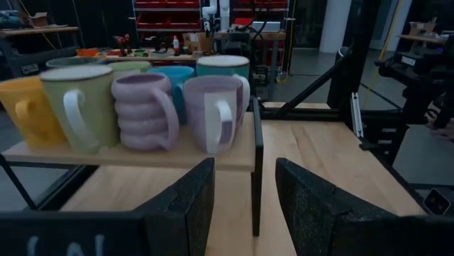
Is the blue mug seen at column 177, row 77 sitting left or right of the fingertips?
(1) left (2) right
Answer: (1) left
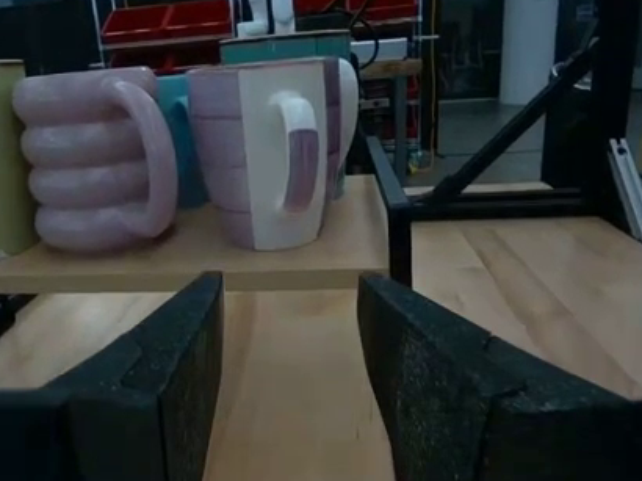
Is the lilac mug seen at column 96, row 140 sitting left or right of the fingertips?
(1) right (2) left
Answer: (2) left
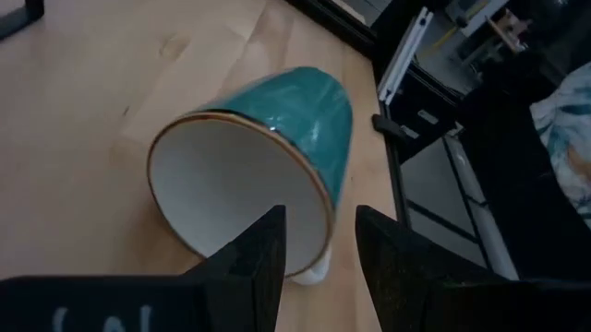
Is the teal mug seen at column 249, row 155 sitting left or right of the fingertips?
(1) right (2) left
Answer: (2) left
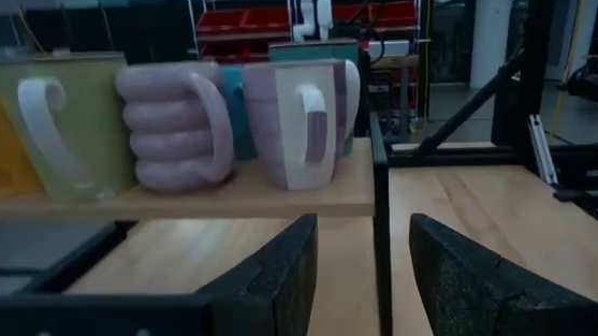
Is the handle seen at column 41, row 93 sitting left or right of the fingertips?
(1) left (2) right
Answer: (1) left
